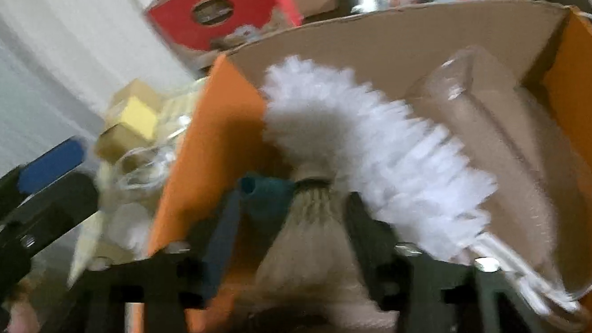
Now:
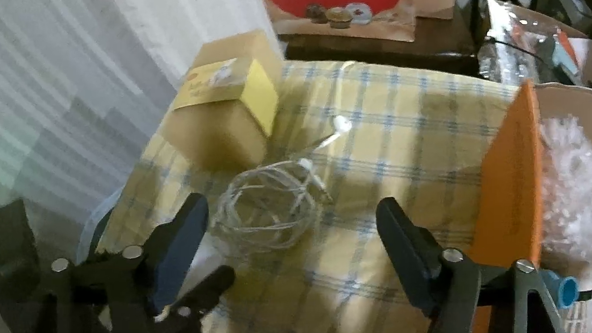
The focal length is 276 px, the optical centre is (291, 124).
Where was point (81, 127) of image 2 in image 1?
hidden
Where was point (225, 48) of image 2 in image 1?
[121, 94]
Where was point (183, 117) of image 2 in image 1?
[101, 140]
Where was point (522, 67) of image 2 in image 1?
hidden
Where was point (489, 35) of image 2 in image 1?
[356, 11]
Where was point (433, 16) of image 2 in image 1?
[320, 11]
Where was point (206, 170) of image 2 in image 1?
[125, 172]
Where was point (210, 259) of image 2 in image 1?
[125, 222]
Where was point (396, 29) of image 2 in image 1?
hidden
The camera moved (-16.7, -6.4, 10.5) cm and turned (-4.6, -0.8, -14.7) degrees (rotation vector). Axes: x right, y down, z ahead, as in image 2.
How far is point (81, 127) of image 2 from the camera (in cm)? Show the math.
Match in image 1: hidden, so can't triangulate
Estimated depth ≈ 35.3 cm
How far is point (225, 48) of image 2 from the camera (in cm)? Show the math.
Match in image 1: (121, 94)
Lens distortion: too large to triangulate
Estimated depth ≈ 25.1 cm
